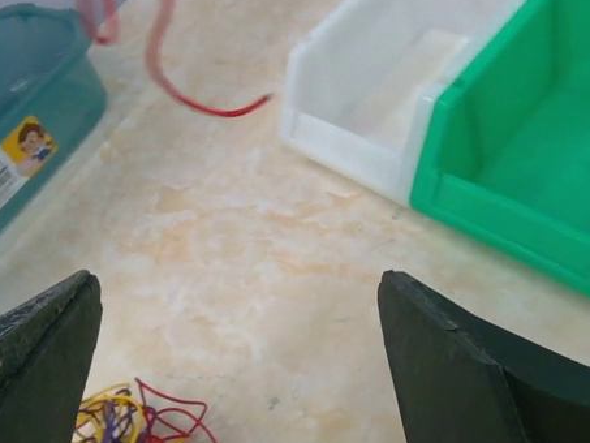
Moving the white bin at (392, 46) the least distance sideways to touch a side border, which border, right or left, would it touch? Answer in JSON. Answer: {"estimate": "right"}
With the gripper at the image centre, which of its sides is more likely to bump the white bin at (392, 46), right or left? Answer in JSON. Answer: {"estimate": "right"}
